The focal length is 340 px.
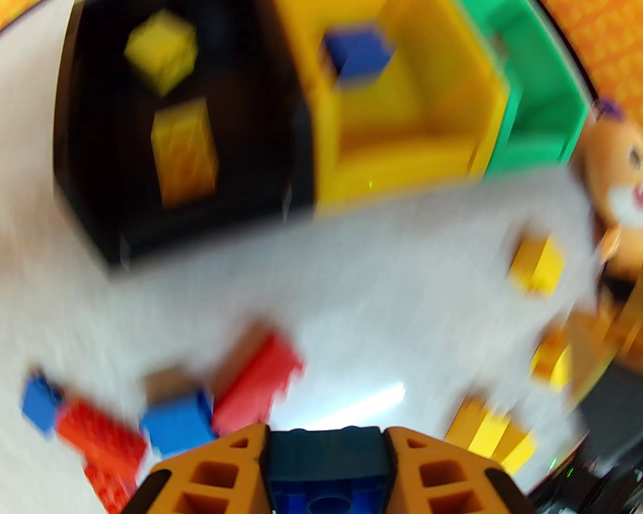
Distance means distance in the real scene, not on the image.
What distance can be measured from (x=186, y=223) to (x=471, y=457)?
0.152m

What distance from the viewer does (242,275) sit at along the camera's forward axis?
0.201 meters

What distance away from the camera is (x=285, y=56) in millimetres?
127

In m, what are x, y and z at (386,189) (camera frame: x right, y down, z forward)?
(0.037, -0.045, 0.185)

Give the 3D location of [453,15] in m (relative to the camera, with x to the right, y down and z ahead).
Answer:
(0.085, -0.162, 0.152)

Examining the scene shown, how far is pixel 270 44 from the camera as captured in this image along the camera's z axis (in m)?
0.128

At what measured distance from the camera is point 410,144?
8.71 inches

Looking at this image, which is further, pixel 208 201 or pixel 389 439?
pixel 208 201

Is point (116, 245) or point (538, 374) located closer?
point (116, 245)

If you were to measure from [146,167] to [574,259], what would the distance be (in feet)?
1.260

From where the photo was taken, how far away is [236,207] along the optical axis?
160mm

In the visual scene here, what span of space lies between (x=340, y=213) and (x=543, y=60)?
237 millimetres

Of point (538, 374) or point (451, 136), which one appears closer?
point (451, 136)

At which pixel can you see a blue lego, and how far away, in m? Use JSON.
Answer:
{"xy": [326, 482], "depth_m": 0.073}

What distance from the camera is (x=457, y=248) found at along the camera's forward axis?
233mm

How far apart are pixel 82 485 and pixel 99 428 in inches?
3.53

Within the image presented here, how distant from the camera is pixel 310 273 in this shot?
0.688 ft

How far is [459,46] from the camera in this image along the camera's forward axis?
162mm
